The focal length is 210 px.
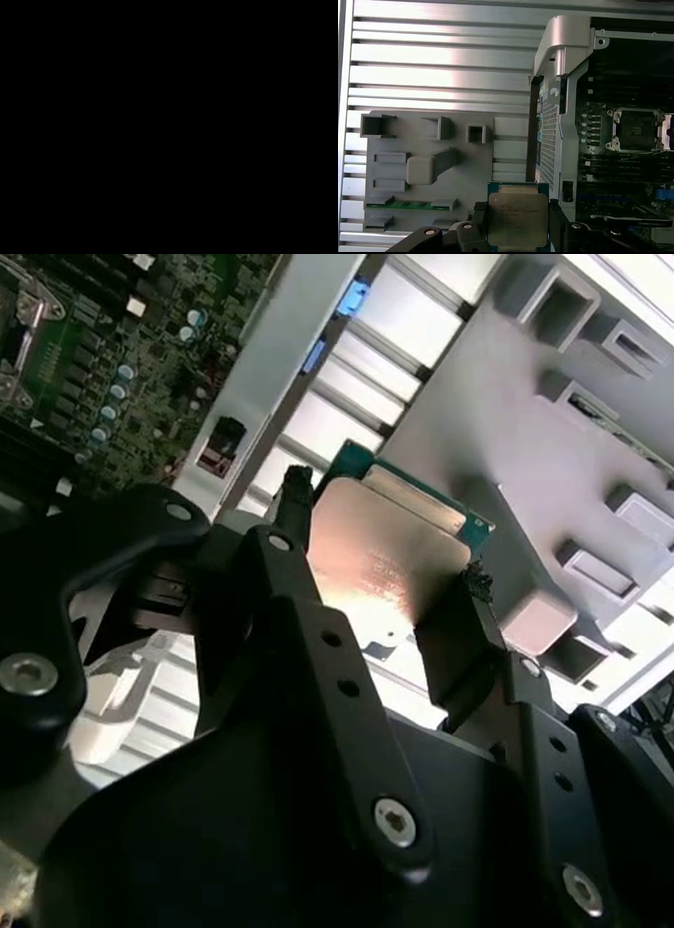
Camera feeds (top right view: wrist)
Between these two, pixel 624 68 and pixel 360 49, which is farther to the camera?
pixel 360 49

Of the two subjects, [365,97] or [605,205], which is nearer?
[605,205]

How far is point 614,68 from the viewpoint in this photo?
319mm

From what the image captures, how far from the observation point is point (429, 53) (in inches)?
14.55

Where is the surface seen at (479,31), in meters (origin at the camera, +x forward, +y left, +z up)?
(0.370, 0.044, 0.173)

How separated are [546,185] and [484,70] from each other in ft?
0.848

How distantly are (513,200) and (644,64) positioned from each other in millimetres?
278

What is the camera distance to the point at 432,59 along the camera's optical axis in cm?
36.9

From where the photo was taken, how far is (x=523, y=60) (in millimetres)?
369

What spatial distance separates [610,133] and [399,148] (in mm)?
359

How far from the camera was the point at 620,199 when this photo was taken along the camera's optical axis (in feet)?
1.095

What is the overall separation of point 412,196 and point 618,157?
35.7cm

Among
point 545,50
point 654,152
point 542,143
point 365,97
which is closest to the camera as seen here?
point 545,50

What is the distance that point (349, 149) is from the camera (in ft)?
1.203

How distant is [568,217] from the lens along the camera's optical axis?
193mm

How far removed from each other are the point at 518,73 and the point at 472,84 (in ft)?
0.278

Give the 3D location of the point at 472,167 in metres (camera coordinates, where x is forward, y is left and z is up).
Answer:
(0.359, 0.056, -0.068)

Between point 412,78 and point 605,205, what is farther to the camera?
point 412,78

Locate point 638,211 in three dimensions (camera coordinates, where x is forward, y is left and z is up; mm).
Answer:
(291, -188, -118)

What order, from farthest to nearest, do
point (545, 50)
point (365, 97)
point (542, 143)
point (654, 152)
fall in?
point (365, 97) → point (654, 152) → point (542, 143) → point (545, 50)

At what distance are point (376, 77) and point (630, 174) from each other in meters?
0.470

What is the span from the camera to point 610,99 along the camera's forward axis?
1.130 feet

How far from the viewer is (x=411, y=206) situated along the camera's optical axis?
0.337 metres
